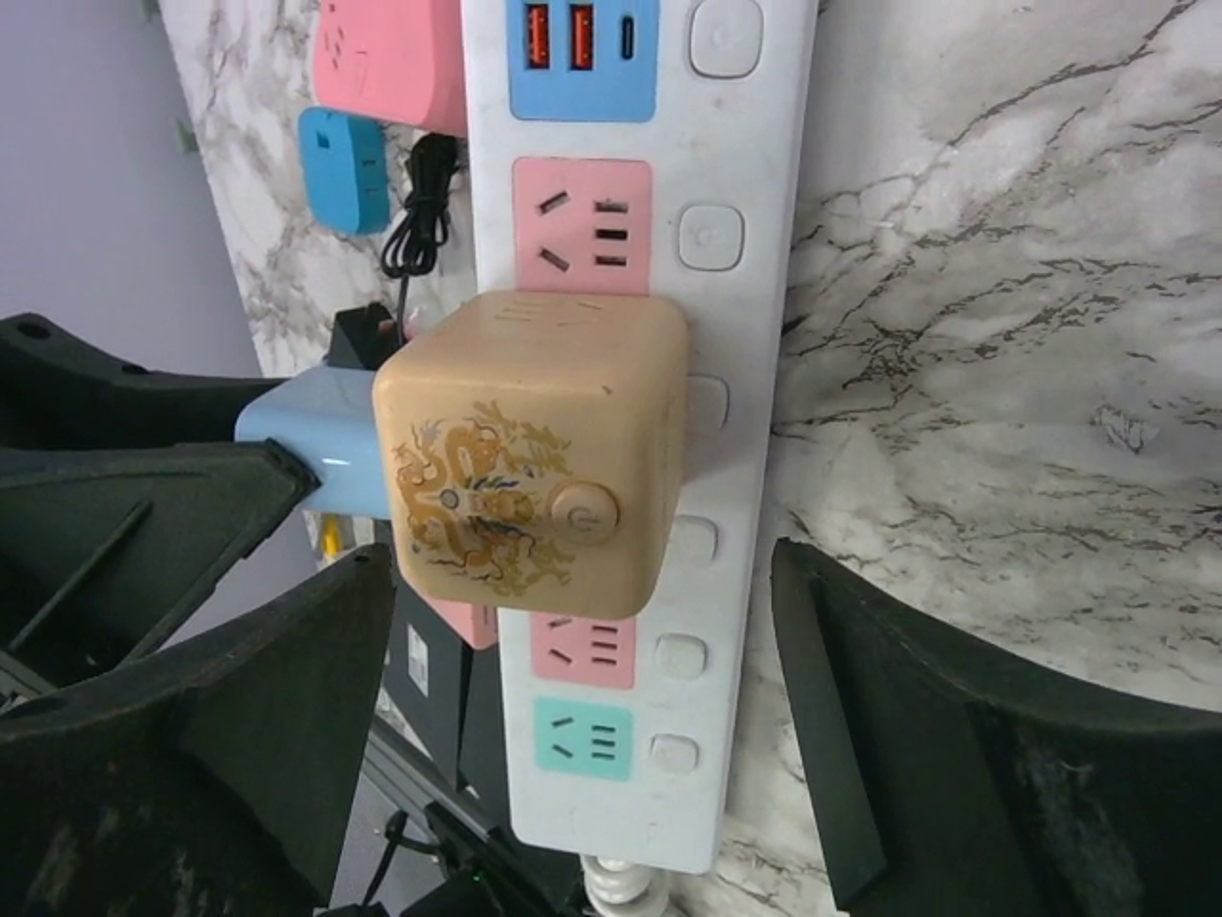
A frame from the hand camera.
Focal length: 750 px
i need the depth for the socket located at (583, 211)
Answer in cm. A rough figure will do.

Its depth is about 17 centimeters.

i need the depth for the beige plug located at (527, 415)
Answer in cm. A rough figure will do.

Its depth is about 14 centimeters.

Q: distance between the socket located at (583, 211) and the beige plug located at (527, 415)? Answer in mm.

~63 millimeters

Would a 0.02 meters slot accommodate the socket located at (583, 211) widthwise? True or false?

False

